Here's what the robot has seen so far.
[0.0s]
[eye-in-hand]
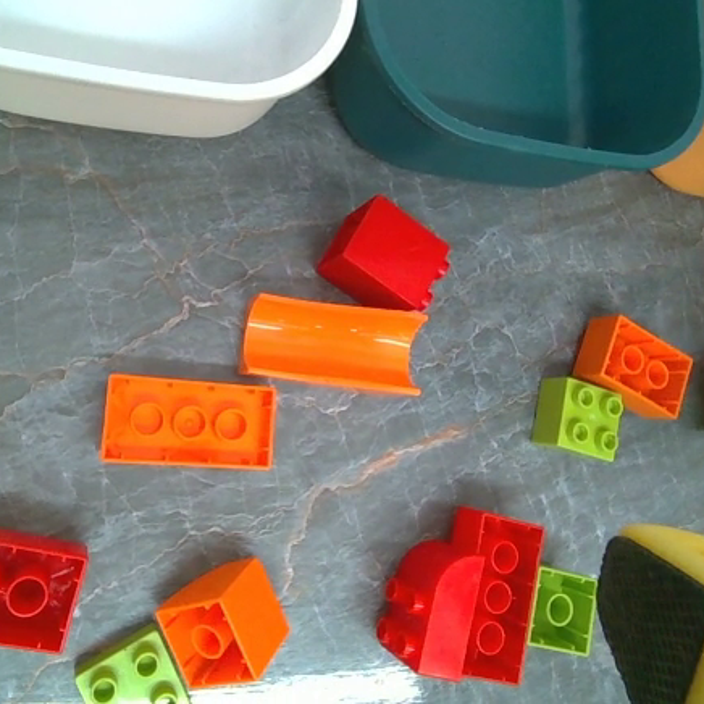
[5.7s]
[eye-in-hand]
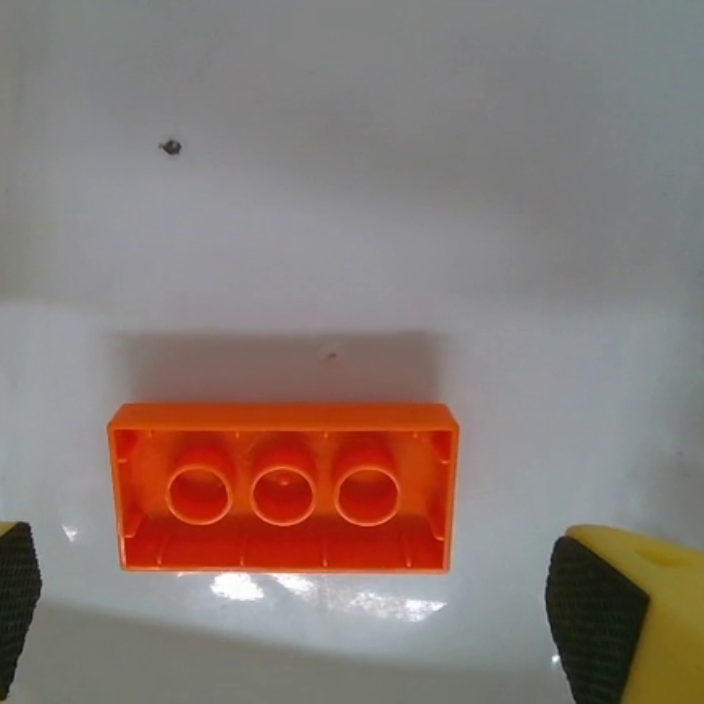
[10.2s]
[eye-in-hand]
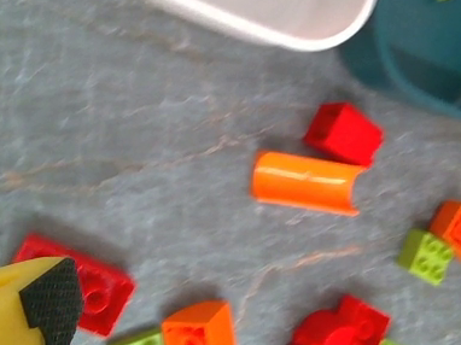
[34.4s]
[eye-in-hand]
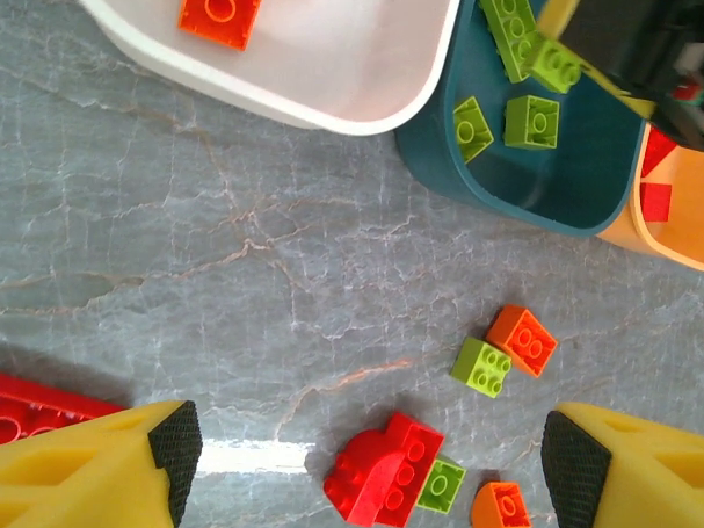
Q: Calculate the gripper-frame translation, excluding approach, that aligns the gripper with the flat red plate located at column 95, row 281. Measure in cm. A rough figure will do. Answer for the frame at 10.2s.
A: 10 centimeters left / 13 centimeters down
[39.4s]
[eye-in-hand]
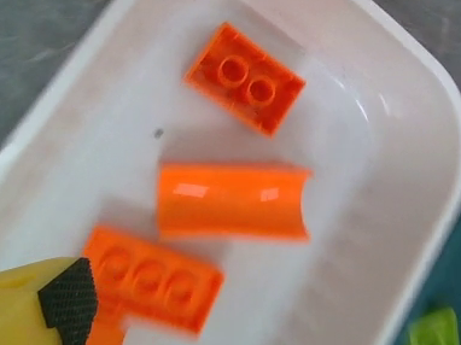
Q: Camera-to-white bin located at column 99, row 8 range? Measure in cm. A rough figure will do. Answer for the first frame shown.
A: 26 centimeters
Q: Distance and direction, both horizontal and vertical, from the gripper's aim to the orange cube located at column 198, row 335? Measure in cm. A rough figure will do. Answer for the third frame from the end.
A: 5 centimeters left / 17 centimeters down
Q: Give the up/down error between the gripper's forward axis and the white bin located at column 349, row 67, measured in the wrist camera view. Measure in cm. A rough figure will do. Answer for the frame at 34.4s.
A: 5 centimeters up
